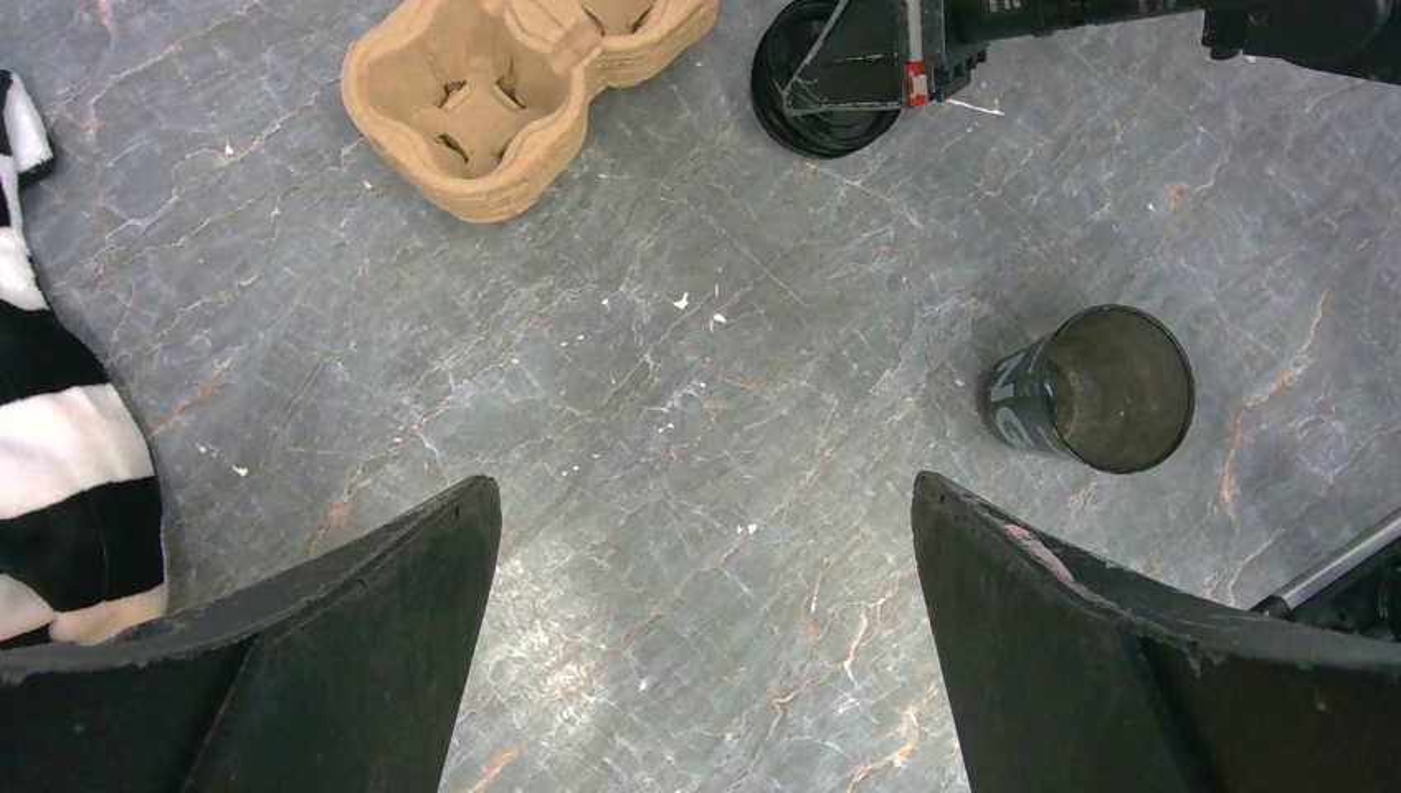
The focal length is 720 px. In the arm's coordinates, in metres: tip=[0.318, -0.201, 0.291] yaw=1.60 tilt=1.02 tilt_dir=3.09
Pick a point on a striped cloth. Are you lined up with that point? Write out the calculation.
Striped cloth: at (80, 491)
Spot straight below the gripper: (652, 492)
Error right in the picture ≈ -0.282 m
Error up in the picture ≈ 0.003 m
Picture right, in the arm's axes = (cos(yaw), sin(yaw)) = (cos(1.60), sin(1.60)) = (-0.029, 1.000)
Picture up, in the arm's axes = (-sin(yaw), cos(yaw)) = (-1.000, -0.029)
Move = error right × picture right + error up × picture up = -0.282 × (-0.029, 1.000) + 0.003 × (-1.000, -0.029) = (0.005, -0.282) m
Goal = tip + move = (0.318, -0.201) + (0.005, -0.282) = (0.323, -0.483) m
Length of the move = √(0.005² + (-0.282)²) = 0.282 m
Lined up (within 0.02 m)? 0.282 ≥ 0.02, so no
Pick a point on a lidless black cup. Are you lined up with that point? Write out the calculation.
Lidless black cup: at (1087, 397)
Spot straight below the gripper: (652, 492)
Error right in the picture ≈ 0.264 m
Error up in the picture ≈ 0.054 m
Picture right, in the arm's axes = (cos(yaw), sin(yaw)) = (cos(1.60), sin(1.60)) = (-0.029, 1.000)
Picture up, in the arm's axes = (-sin(yaw), cos(yaw)) = (-1.000, -0.029)
Move = error right × picture right + error up × picture up = 0.264 × (-0.029, 1.000) + 0.054 × (-1.000, -0.029) = (-0.062, 0.262) m
Goal = tip + move = (0.318, -0.201) + (-0.062, 0.262) = (0.256, 0.061) m
Length of the move = √((-0.062)² + 0.262²) = 0.269 m
Lined up (within 0.02 m)? 0.269 ≥ 0.02, so no
